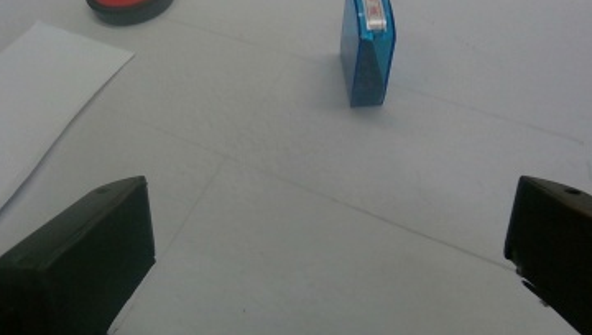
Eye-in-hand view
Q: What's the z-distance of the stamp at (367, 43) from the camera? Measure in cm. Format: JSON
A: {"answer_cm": 18.6}
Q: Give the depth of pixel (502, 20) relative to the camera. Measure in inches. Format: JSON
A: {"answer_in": 10.3}
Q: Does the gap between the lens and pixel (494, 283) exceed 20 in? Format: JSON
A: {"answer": false}
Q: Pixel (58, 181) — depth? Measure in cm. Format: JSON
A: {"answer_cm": 21.4}
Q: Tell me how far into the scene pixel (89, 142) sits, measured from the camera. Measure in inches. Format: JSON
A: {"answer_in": 8.9}
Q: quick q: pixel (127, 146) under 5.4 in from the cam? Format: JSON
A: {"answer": false}
